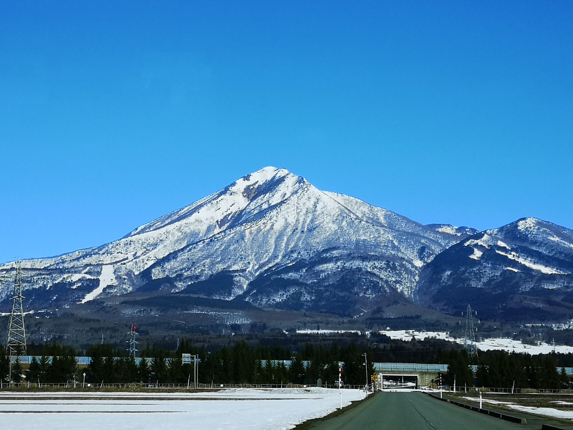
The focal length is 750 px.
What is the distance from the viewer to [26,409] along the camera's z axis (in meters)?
53.5

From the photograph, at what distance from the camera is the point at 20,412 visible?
49.8m

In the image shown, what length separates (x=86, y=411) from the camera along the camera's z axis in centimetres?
5148

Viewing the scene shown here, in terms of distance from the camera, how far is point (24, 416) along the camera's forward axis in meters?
45.0

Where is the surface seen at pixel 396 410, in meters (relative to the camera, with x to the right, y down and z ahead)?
(8.07, 14.42, 55.23)

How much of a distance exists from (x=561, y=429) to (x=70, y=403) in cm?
4817

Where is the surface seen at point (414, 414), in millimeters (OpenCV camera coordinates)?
(8285, 12953, 48725)

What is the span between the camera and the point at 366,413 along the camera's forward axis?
169ft

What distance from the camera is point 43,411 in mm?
50878

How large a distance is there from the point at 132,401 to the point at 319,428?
45355 mm

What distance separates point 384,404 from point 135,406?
957 inches

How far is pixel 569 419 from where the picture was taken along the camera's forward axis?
1856 inches

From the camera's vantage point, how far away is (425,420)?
136 ft

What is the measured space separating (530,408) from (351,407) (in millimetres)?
17322

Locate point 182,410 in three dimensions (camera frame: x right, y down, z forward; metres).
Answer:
(-7.64, 14.34, 54.46)

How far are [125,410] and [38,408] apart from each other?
8.09 metres

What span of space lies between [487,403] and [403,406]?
1696 cm

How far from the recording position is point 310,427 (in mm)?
34896
